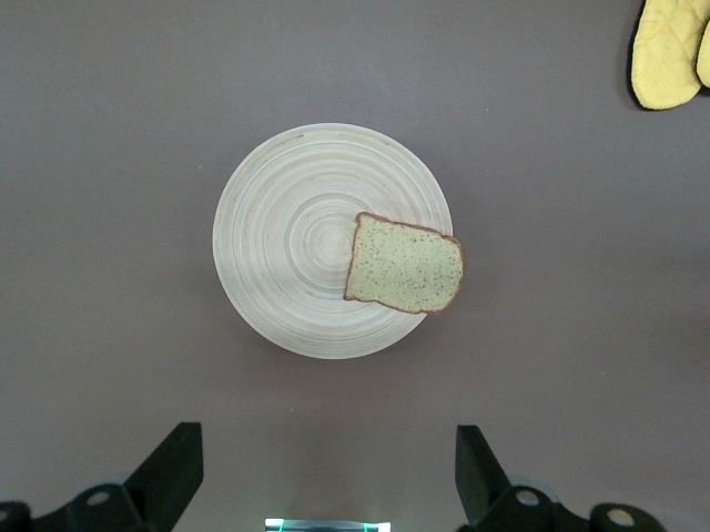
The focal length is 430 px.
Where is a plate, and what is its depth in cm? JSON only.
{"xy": [288, 238], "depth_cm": 56.3}
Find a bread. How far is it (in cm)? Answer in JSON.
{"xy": [403, 263], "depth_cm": 53.8}
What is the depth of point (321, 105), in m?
0.538
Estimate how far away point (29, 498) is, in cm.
64.5
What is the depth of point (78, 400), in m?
0.613
